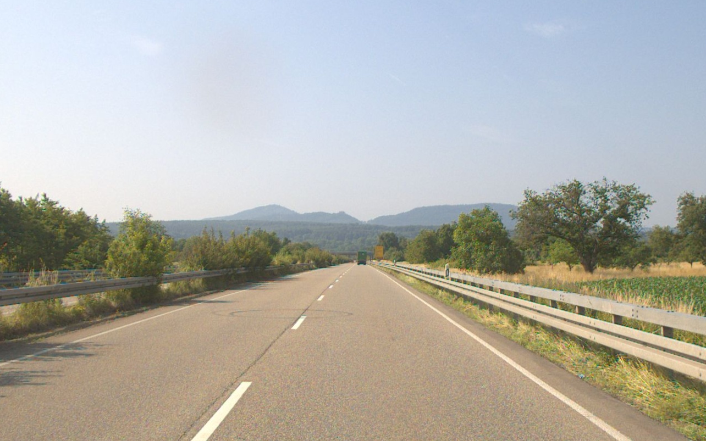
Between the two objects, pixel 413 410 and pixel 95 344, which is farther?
pixel 95 344

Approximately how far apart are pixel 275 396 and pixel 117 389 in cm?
194

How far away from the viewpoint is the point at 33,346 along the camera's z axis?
49.9 feet

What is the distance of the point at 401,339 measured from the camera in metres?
16.6

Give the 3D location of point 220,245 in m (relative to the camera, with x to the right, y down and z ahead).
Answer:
(-6.23, 1.16, 42.12)

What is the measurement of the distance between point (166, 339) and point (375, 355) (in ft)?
15.0

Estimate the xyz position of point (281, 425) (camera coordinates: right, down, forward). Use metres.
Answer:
(-0.66, 1.79, 8.11)

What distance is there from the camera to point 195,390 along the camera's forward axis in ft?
33.4

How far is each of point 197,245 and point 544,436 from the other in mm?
34656

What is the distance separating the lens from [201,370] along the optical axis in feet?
39.3

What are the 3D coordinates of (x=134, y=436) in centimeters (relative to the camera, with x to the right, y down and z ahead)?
(-185, 175, 754)

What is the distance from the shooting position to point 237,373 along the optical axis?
11.7 meters

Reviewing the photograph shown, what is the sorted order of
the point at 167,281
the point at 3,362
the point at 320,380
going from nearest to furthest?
the point at 320,380
the point at 3,362
the point at 167,281

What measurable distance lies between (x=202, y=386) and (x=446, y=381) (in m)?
3.00

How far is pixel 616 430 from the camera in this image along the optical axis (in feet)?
25.9

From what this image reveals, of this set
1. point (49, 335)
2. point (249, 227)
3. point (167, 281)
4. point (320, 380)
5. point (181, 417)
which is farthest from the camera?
point (249, 227)

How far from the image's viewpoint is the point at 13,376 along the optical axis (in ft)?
37.5

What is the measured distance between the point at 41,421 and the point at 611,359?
743 cm

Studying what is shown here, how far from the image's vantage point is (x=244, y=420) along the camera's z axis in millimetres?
8278

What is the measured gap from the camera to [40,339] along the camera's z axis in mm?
16437

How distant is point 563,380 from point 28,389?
6.45m

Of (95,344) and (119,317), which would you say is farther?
(119,317)

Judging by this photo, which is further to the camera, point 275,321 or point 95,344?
point 275,321
